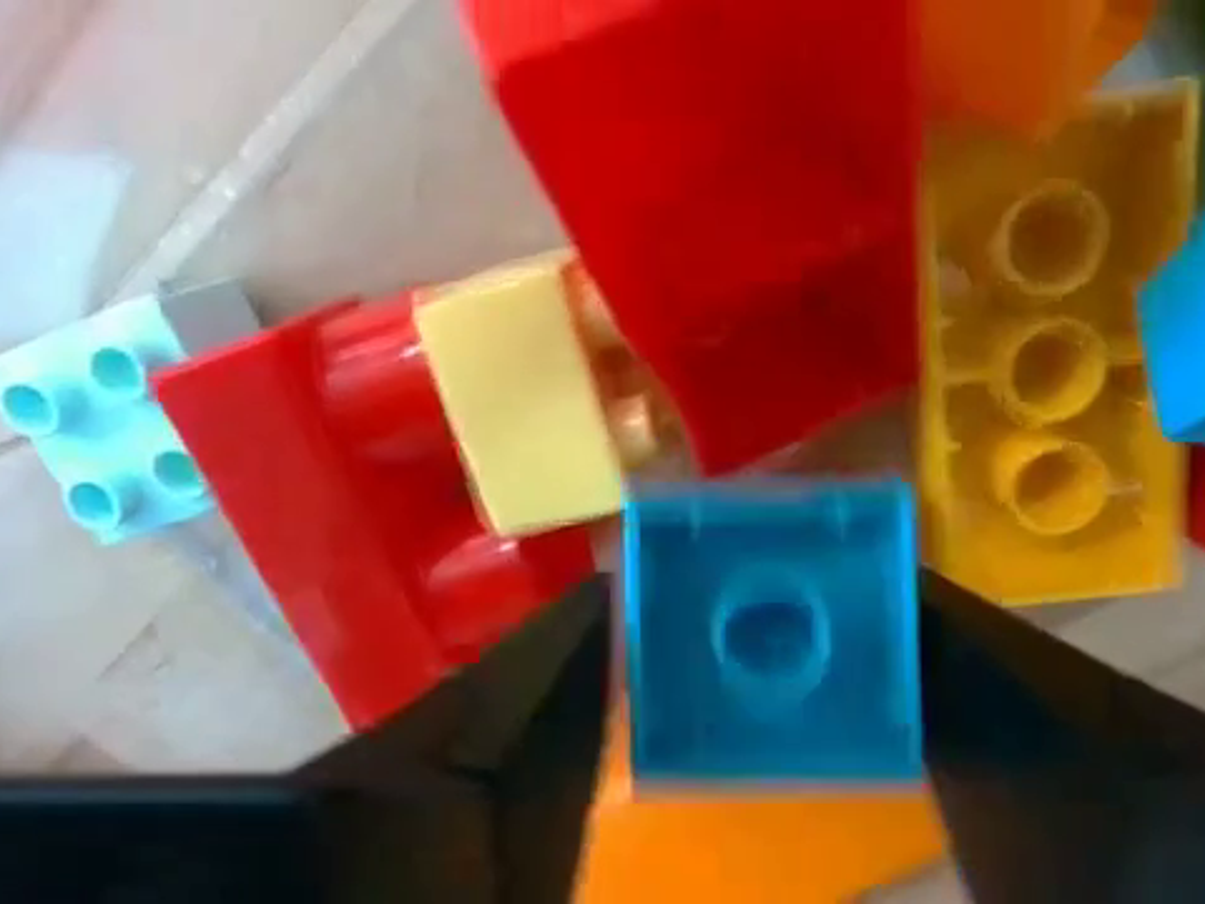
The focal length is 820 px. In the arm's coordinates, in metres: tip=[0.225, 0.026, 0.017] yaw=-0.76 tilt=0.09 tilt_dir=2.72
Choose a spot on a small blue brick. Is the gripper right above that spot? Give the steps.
Small blue brick: pixel (769, 631)
Where the gripper would land: (762, 602)
Error right in the picture ≈ 0.000 m
Error up in the picture ≈ 0.010 m, after correcting for the viewing angle (in raw pixels, the point is below the landing spot)
Picture right, in the arm's axes = (cos(yaw), sin(yaw)) = (cos(-0.76), sin(-0.76)) = (0.725, -0.689)
Picture up, in the arm's axes = (-sin(yaw), cos(yaw)) = (0.689, 0.725)
Move = error right × picture right + error up × picture up = 0.000 × (0.725, -0.689) + 0.010 × (0.689, 0.725) = (0.007, 0.007) m
New position = tip + move = (0.225, 0.026) + (0.007, 0.007) = (0.232, 0.033) m
Distance to move = √(0.007² + 0.007²) = 0.010 m
Lined up (within 0.02 m)? 0.010 < 0.02, so yes
